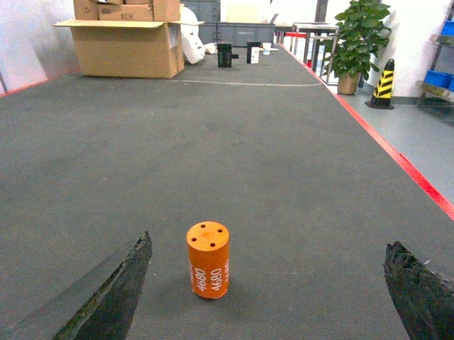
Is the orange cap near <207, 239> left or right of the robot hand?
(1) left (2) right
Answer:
(1) left
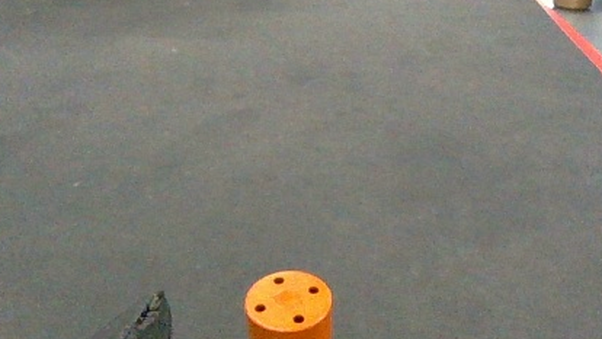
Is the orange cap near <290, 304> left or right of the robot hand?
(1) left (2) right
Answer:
(1) left
